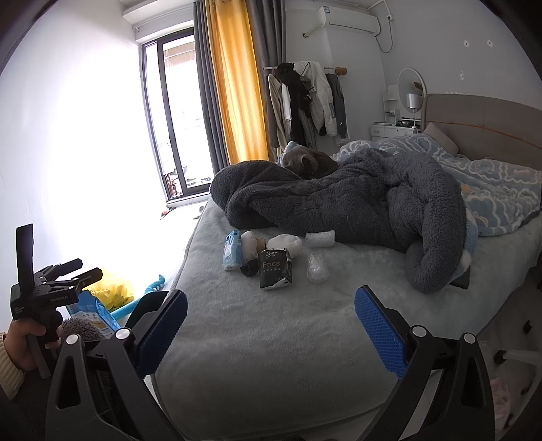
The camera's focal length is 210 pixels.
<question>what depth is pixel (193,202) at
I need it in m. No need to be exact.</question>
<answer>2.37 m</answer>
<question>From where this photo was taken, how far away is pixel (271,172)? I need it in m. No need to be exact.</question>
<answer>0.63 m</answer>
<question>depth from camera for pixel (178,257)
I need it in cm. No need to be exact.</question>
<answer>134 cm</answer>
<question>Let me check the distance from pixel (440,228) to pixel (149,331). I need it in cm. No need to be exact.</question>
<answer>32 cm</answer>
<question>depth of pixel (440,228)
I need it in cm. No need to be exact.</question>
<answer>21 cm</answer>
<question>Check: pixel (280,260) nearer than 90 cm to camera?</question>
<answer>Yep</answer>
